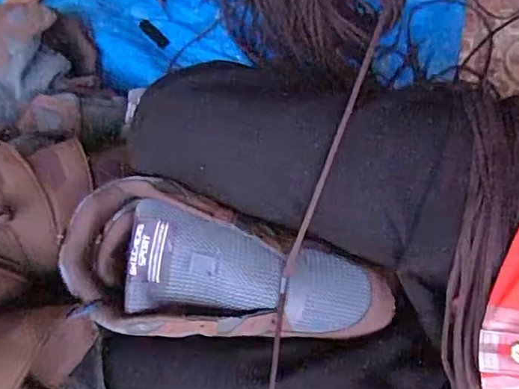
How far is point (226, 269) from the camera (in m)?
0.350
